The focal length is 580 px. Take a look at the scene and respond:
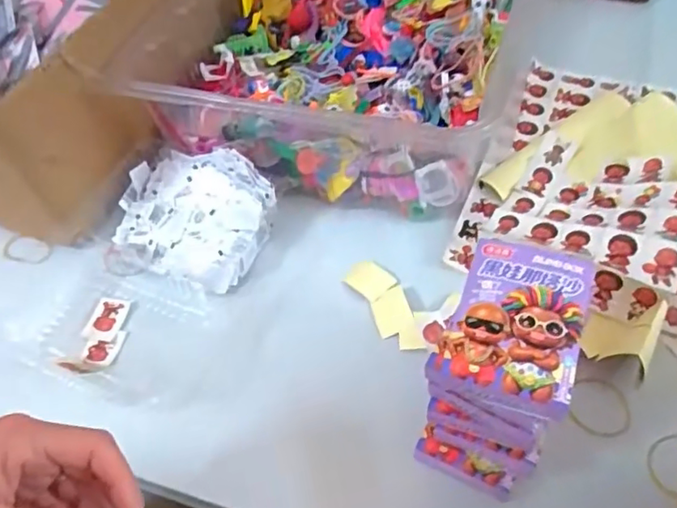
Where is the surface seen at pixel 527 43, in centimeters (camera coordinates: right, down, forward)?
(20.4, -22.7, 63.0)

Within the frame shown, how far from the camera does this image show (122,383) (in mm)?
464

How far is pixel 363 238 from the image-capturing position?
535mm

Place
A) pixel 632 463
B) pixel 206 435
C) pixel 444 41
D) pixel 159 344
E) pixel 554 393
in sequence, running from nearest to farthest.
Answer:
pixel 554 393, pixel 632 463, pixel 206 435, pixel 159 344, pixel 444 41

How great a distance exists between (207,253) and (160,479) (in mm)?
192

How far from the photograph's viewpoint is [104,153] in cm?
53.5

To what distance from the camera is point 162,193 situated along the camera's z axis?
553mm

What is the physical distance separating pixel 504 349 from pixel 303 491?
0.191m

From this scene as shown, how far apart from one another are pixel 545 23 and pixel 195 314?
0.494 metres

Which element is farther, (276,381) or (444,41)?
(444,41)

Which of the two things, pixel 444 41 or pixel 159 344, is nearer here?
pixel 159 344

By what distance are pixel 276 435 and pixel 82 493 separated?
0.153m

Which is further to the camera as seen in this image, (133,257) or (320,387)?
(133,257)

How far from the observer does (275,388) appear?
461mm

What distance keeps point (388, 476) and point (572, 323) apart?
17.7 centimetres

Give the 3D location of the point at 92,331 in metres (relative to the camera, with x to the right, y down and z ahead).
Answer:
(-0.208, 0.066, 0.495)

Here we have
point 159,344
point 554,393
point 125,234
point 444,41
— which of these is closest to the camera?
point 554,393

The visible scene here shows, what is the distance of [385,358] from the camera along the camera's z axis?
463 mm

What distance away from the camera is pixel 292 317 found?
19.48 inches

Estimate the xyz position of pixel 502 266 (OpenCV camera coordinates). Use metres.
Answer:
(0.094, 0.007, 0.335)

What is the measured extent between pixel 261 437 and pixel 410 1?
493 millimetres

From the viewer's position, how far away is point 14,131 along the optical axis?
45.2 centimetres

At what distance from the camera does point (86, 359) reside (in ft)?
1.577
